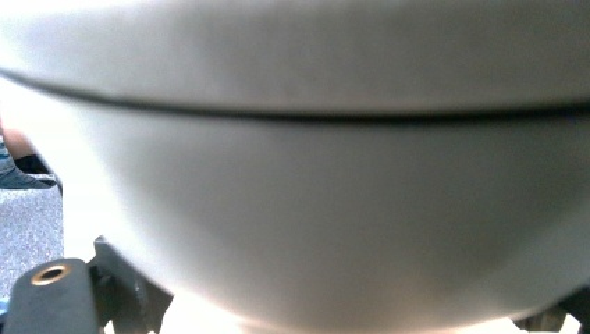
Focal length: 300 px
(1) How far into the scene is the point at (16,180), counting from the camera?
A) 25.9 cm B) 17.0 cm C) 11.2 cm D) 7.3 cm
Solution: A)
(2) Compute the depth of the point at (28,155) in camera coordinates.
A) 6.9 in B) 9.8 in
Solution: B)
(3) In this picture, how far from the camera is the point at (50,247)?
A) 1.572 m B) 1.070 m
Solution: B)
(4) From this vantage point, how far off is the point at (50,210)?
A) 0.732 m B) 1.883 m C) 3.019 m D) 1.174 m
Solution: D)
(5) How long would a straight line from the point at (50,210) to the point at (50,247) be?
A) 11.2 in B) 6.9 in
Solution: B)
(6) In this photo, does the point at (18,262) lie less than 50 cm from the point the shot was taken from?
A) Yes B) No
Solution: B)
